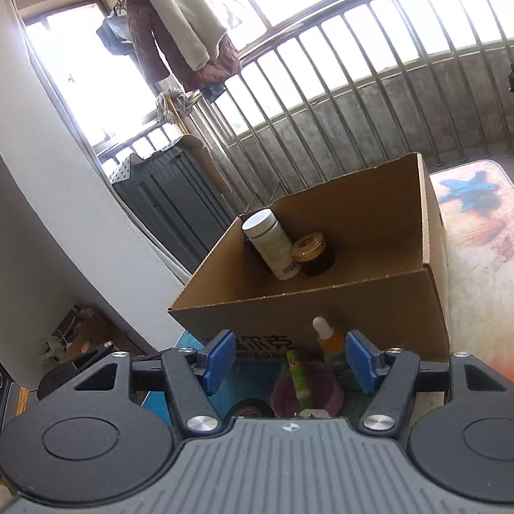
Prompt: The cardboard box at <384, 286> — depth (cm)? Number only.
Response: 20.7

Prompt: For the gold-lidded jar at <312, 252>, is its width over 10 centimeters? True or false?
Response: False

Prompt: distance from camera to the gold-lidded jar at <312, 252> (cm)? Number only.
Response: 42.6

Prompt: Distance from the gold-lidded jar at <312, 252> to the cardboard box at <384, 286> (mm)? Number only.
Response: 224

